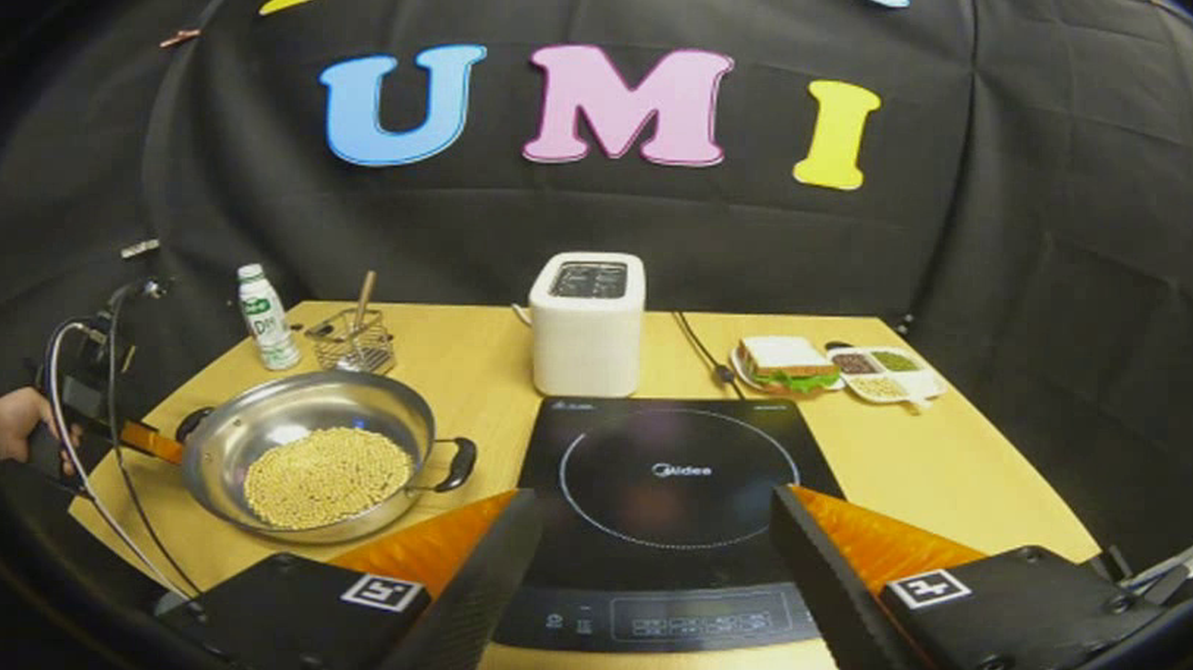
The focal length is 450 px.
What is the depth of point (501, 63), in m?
0.649
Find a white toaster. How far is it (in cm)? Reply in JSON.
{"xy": [589, 286], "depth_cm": 51.6}
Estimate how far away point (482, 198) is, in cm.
80.4
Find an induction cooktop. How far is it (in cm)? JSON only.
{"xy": [655, 474], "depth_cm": 37.3}
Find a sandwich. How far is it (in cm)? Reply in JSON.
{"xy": [785, 367], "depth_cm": 54.9}
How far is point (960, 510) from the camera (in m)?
0.346
